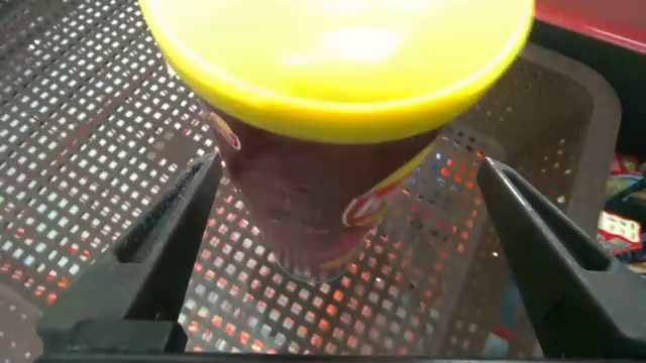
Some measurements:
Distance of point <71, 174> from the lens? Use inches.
10.1in
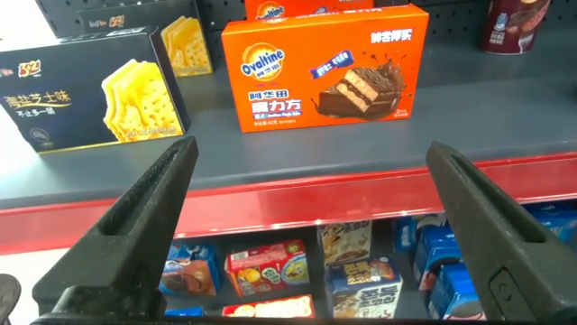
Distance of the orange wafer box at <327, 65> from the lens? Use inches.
10.2in
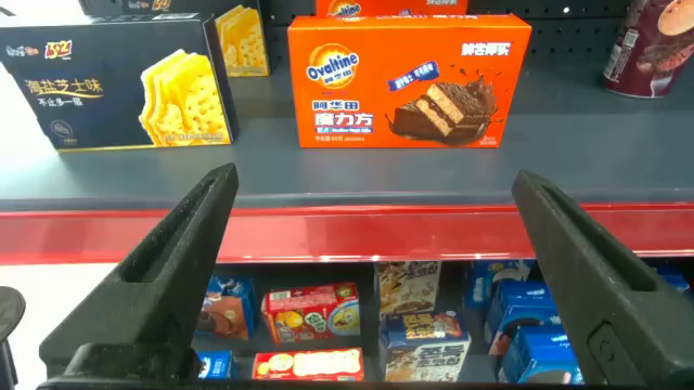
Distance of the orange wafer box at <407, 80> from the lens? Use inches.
10.6in
